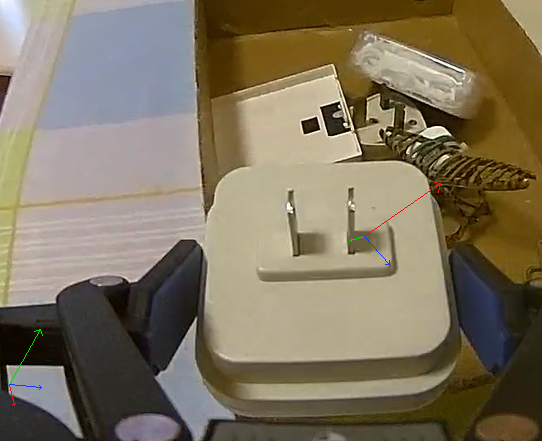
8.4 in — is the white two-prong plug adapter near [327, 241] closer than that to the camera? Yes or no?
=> yes
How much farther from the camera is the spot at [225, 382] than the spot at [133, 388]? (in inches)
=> around 2 in
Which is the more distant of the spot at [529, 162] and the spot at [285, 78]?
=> the spot at [285, 78]
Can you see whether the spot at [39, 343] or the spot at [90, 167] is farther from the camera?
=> the spot at [90, 167]
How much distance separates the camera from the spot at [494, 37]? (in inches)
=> around 16 in
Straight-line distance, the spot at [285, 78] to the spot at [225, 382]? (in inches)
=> around 13 in
